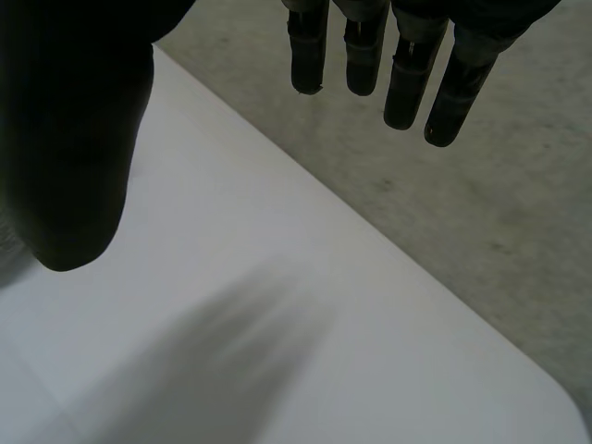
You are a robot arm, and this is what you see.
the spot at (242, 128) depth (from camera): 27.4 inches
farther-by the spot at (560, 309) vs the spot at (196, 381): 7.7 inches
camera proximity the spot at (388, 245) vs the spot at (253, 339): The spot at (253, 339)
